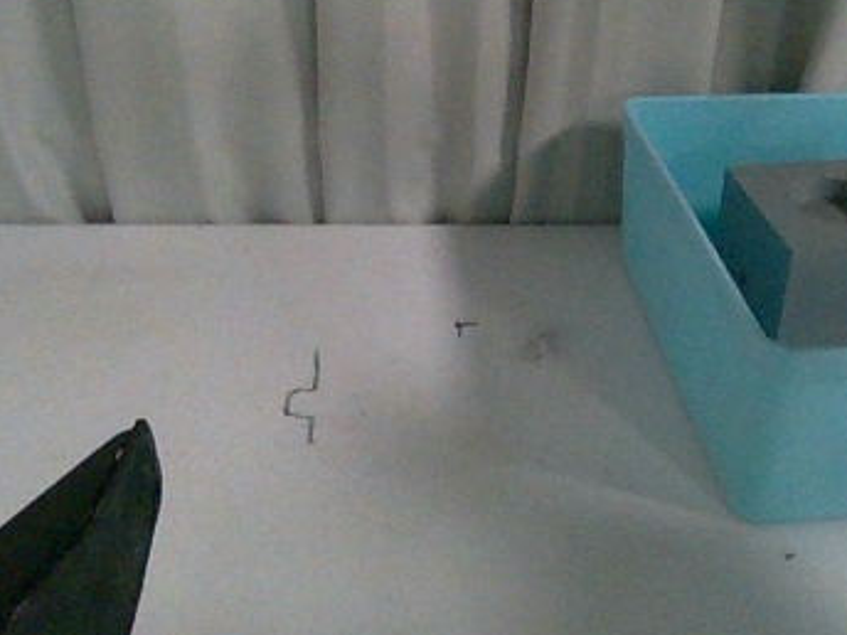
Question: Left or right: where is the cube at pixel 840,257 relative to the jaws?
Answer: right

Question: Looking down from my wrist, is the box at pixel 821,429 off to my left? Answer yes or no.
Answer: no

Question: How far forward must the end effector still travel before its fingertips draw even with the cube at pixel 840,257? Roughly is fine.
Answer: 32 centimeters

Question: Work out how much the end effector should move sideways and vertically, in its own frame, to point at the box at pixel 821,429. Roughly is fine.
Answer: right: 14 centimeters and down: 20 centimeters

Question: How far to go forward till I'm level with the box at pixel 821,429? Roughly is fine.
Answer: 22 centimeters

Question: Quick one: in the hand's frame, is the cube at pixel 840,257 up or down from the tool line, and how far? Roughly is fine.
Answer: down: 17 centimeters

